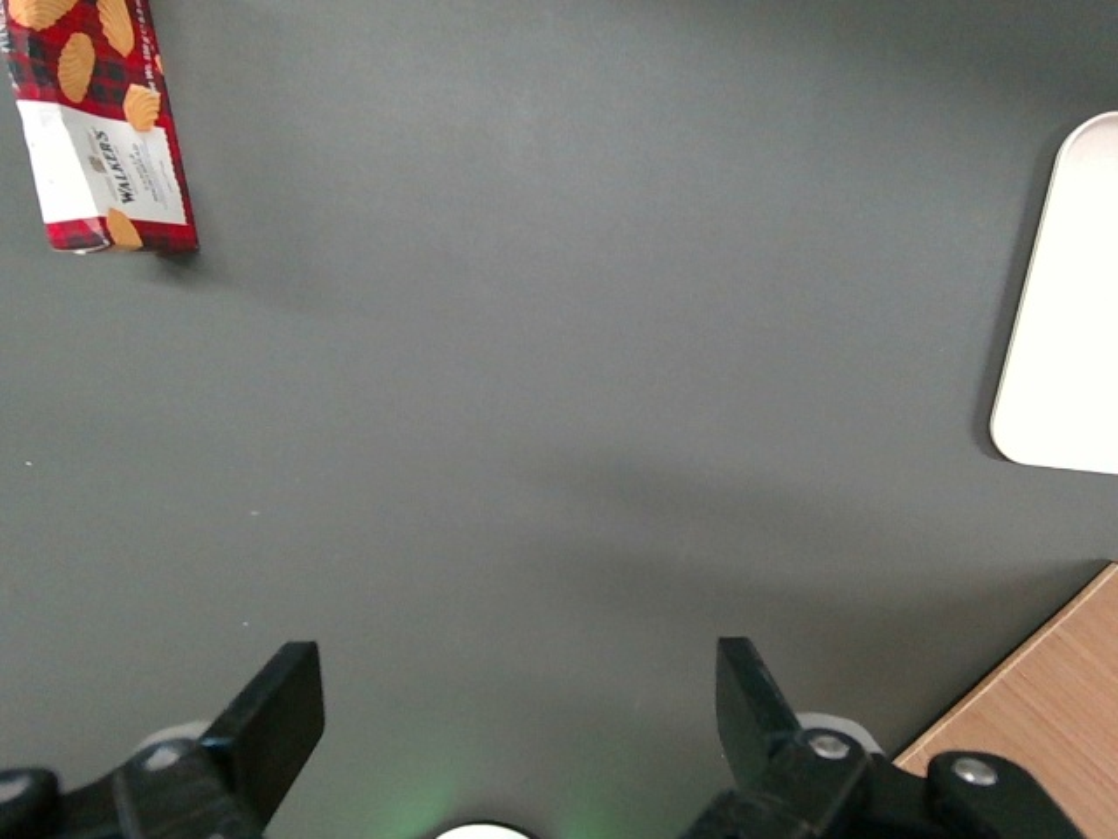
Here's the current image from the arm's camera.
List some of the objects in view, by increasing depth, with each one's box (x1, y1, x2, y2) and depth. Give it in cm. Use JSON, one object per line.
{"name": "red cookie package", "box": [0, 0, 197, 253], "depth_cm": 46.7}
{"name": "white tray", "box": [990, 114, 1118, 474], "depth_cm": 53.4}

